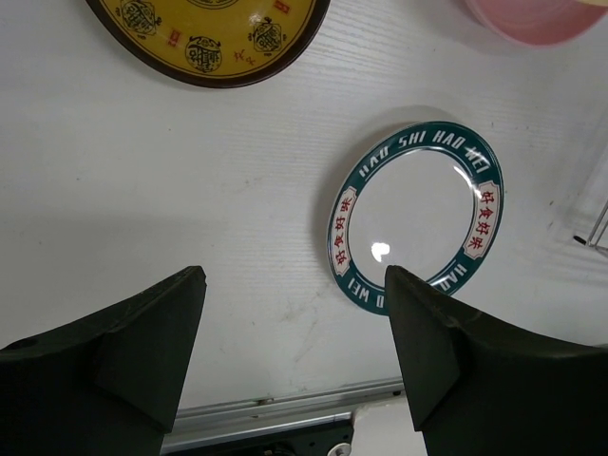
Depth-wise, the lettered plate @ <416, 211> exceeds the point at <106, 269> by 3 inches.
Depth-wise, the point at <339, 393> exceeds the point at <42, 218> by 6 inches.
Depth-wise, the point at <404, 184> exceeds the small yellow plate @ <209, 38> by 3 inches.
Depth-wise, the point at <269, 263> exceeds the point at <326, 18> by 2 inches.
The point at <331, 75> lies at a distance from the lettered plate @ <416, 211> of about 5 inches.
